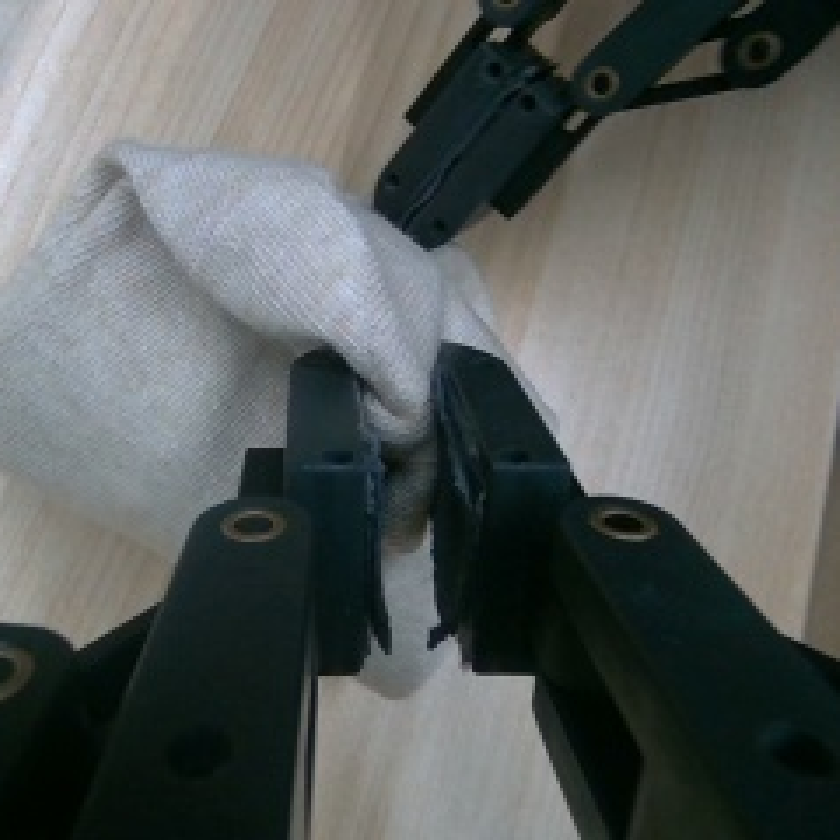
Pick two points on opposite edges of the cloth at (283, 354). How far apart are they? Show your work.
Physical size ≈ 5.2 cm
Edge pixels: (169, 554), (366, 211)
Size in the image = √((366 − 169)² + (554 − 211)²) = 396 px
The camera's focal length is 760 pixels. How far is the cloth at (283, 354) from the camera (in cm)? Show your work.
Distance from the camera = focal length × physical size / size in the image = 760 × 5.2 / 396 = 10.0 cm
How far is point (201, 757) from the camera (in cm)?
5.3
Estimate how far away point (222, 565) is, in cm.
7.0
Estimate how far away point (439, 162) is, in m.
0.135
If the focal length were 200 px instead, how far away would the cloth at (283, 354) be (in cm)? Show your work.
Distance from the camera = focal length × physical size / size in the image = 200 × 5.2 / 396 = 2.6 cm
